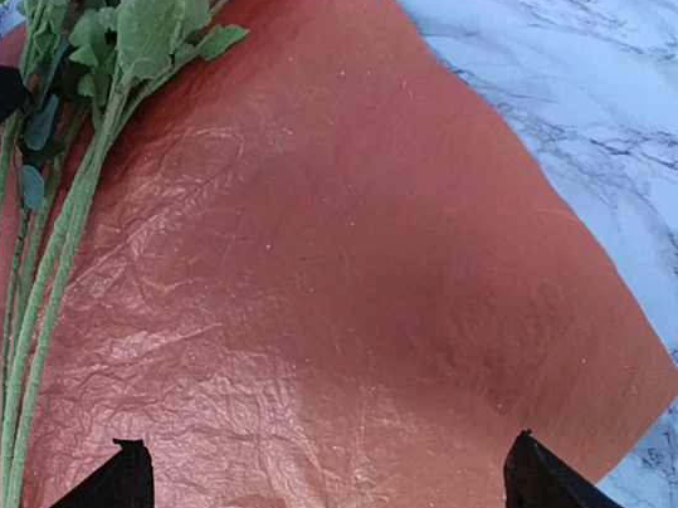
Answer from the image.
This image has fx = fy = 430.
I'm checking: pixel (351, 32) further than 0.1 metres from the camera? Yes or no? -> yes
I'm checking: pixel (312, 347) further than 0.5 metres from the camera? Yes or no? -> no
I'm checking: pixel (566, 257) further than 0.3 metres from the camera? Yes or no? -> no
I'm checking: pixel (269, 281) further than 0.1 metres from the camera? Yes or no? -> yes
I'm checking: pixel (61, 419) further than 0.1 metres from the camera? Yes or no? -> yes
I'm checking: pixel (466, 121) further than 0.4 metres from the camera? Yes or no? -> no
